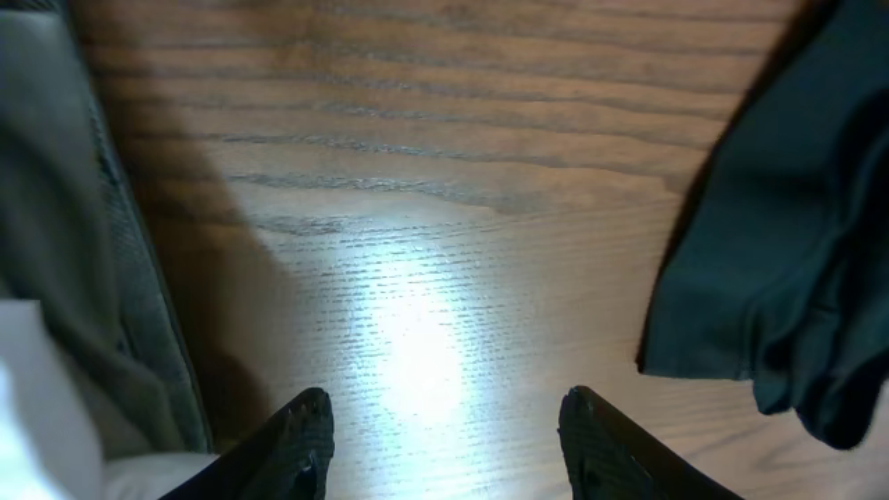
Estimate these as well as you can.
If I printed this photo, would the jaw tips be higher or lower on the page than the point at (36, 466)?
In the photo, the jaw tips appear higher than the point at (36, 466).
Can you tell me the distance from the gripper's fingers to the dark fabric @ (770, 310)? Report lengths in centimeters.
I estimate 24.1 centimeters.
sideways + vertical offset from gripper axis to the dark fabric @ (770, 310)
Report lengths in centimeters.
Go 18.2 centimeters to the right and 6.9 centimeters down.
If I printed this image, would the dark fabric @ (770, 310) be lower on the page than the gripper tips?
No.
